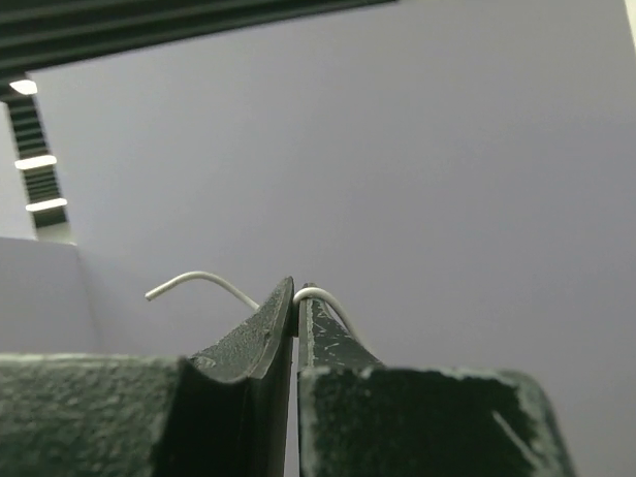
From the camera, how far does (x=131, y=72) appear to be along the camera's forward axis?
69.8 cm

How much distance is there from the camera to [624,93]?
80.4 cm

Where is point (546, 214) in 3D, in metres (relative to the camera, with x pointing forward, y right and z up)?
(0.785, 0.446, 0.047)

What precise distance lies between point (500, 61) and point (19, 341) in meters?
0.92

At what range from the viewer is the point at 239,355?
0.259 ft

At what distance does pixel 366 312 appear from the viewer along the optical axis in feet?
2.45

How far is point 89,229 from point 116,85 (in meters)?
0.26

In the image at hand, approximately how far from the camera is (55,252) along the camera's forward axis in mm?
651

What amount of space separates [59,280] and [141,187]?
0.660 ft

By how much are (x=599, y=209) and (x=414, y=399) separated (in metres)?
0.95

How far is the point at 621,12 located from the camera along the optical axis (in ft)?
2.61

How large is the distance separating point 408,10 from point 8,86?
7.107 ft

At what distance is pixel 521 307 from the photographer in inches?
30.69

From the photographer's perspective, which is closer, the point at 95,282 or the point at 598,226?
the point at 95,282

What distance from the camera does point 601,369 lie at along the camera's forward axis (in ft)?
2.62

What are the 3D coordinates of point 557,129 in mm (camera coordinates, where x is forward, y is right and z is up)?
(786, 467, 213)

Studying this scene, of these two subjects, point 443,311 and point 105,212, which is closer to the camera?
point 105,212

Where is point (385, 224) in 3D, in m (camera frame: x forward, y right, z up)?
(0.745, 0.124, 0.026)

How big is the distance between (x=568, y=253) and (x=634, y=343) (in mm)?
232

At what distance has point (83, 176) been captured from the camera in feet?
2.29

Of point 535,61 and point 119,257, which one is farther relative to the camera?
point 535,61
